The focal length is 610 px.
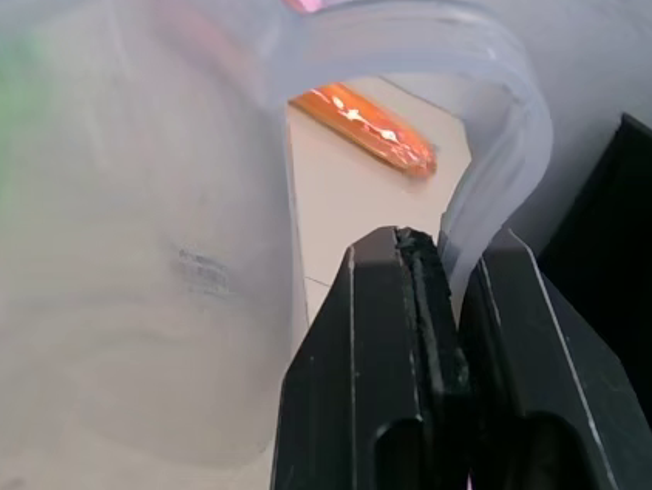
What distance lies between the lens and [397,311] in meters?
0.063

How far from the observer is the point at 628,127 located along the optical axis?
0.715 metres

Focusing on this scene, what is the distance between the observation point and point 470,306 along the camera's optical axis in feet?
0.217

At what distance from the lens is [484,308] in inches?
2.51

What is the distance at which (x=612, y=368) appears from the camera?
59 mm

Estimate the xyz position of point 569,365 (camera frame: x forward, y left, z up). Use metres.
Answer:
(0.059, -0.025, -0.012)

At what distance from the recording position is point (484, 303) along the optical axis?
0.064m

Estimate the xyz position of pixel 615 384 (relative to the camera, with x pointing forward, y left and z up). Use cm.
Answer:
(5.9, -3.0, -1.4)

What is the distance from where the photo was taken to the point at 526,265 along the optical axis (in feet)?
0.224

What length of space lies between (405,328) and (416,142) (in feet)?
1.457

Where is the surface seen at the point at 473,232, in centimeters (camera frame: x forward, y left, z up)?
(7.1, -1.8, 0.1)

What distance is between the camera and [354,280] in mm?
67

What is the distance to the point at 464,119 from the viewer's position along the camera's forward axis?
2.330ft
